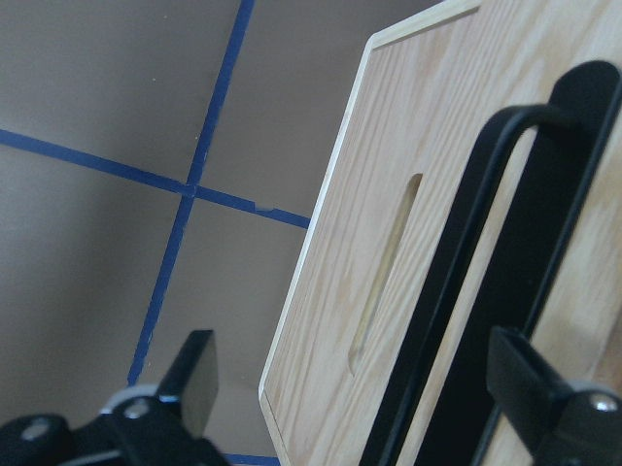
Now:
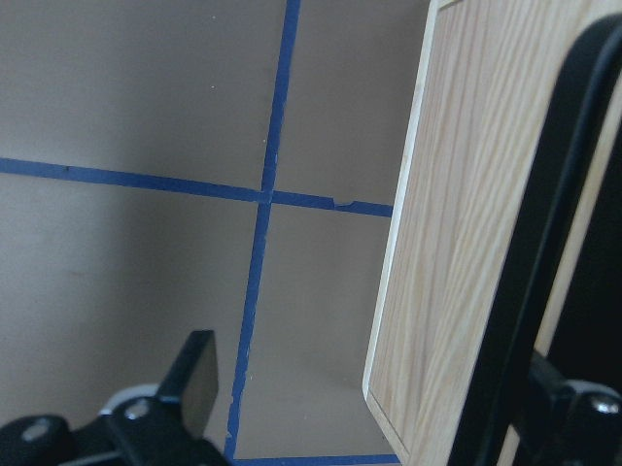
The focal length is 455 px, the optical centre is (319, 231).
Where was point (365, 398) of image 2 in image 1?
[259, 397]
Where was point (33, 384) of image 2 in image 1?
out of view
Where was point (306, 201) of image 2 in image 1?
[228, 201]
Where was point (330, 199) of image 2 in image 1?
[252, 203]
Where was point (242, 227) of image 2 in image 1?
[162, 216]
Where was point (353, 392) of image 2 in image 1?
[249, 391]
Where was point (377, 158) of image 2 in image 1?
[301, 172]
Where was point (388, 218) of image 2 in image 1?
[303, 229]
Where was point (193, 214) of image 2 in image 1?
[116, 195]
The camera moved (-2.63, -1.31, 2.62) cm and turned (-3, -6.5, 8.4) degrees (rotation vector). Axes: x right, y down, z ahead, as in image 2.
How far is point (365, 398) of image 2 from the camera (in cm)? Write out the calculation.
Same point in image 1: (259, 397)
Lens distortion: small
With the camera's turn undone = (259, 397) rotated by (3, 6.5, -8.4) degrees = (334, 373)
Disparity in x = 334 - 365 = -31 px
Pixels from centre = 334 - 319 = 15 px
Depth = (focal length * move right - pixels from centre * move ahead) / disparity = (455 * (-2.63) - 15 * 2.62) / (-31) = (-1196.65 - 39.3) / (-31) = -1235.95 / (-31) = 39.9 cm
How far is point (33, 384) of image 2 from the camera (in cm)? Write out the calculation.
Same point in image 1: out of view, so can't triangulate
Estimated depth ≈ 34.1 cm
